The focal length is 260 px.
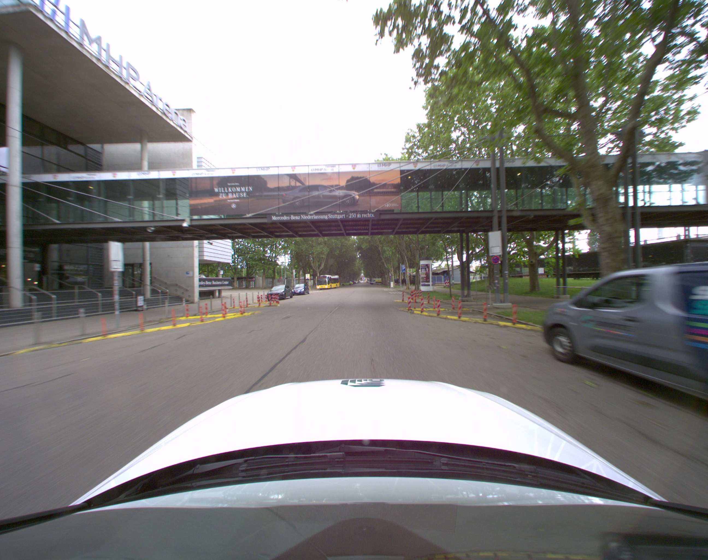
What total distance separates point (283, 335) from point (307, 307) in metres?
8.35

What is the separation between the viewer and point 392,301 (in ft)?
64.8

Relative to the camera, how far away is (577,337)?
15.5 ft

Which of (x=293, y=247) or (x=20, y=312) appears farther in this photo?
(x=293, y=247)

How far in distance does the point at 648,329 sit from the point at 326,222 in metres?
13.8

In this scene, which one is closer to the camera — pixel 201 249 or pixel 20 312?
pixel 20 312

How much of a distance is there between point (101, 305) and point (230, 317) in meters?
10.5

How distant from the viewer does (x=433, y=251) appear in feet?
204

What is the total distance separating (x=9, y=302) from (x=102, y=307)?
370 cm

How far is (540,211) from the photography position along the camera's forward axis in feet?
45.7

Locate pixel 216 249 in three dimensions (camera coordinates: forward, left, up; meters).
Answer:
(29.39, 15.84, 3.15)

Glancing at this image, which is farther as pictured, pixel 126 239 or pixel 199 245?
pixel 199 245

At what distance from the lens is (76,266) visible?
2402cm

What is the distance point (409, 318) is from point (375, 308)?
156 inches

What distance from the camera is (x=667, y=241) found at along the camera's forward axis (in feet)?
97.4

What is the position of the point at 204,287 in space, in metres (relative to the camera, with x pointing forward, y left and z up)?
(27.33, 15.95, -0.92)

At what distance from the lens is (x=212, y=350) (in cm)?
633

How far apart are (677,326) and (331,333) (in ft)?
21.7

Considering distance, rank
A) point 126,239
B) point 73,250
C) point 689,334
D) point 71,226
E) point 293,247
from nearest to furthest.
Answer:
1. point 689,334
2. point 71,226
3. point 126,239
4. point 73,250
5. point 293,247

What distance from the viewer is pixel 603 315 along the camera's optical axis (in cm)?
415

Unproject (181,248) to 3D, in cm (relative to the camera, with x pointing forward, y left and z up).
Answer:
(2394, 1606, 266)

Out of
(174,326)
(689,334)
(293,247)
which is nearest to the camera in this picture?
(689,334)

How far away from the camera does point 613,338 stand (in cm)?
399
